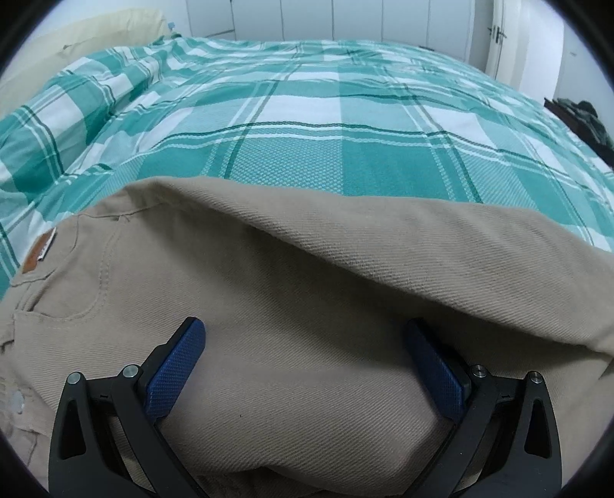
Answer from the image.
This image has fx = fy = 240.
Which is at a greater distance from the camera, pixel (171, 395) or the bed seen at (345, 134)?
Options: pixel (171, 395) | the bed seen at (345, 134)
the bed seen at (345, 134)
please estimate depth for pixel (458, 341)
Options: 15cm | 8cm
8cm
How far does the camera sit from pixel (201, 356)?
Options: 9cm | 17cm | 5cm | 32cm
9cm
